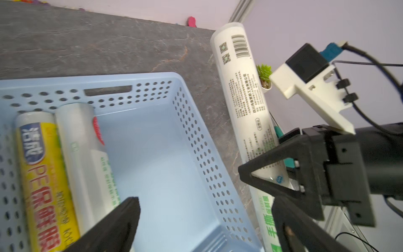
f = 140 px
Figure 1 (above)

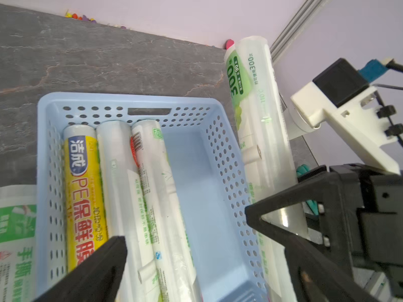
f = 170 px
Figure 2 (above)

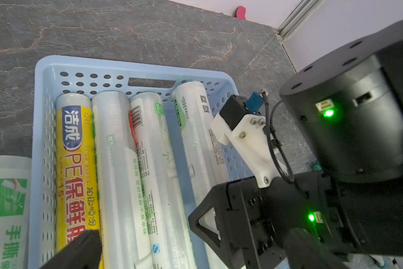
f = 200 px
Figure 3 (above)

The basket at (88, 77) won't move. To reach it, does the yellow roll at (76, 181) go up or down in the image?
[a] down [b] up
b
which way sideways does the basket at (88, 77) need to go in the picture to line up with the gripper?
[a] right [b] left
a
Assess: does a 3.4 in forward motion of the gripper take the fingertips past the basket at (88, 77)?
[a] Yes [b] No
b
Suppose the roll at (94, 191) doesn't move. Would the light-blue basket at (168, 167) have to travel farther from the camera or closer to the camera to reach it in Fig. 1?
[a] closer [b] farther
a
